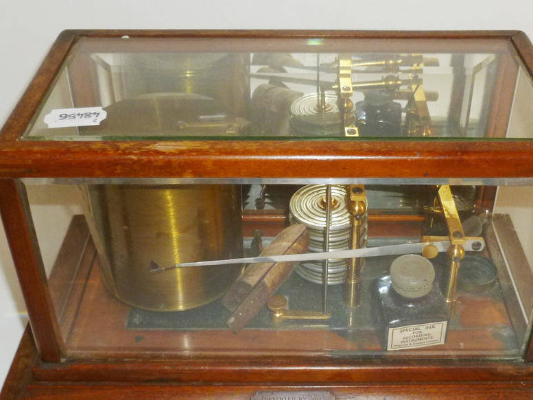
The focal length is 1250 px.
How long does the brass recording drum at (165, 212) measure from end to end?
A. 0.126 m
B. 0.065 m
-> A
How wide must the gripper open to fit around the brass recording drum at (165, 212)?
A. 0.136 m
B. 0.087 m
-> B
